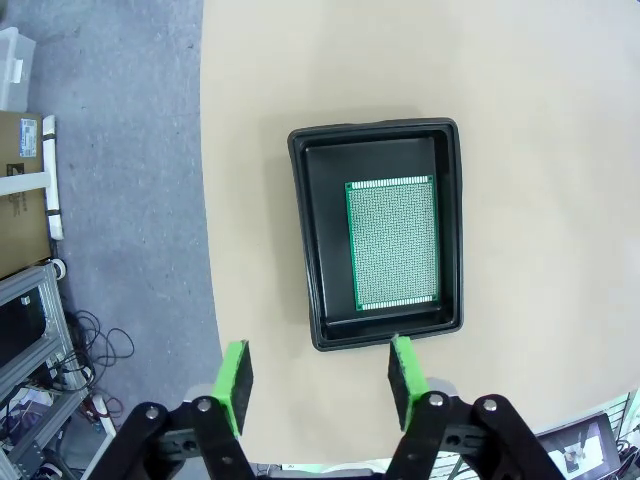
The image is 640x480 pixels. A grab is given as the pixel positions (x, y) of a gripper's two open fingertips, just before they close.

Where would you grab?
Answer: [[291, 246], [330, 241]]

